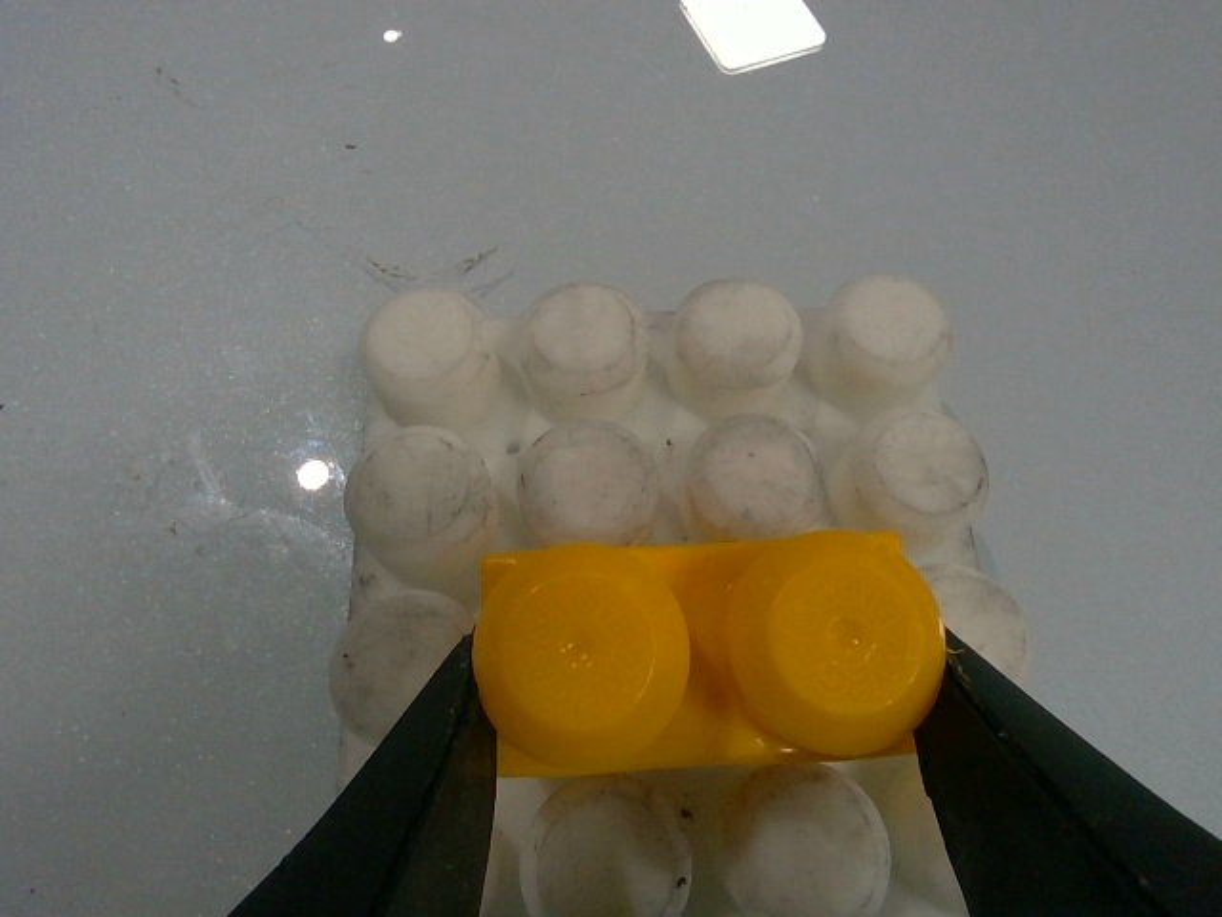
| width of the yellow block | 3 centimeters |
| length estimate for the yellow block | 5 centimeters |
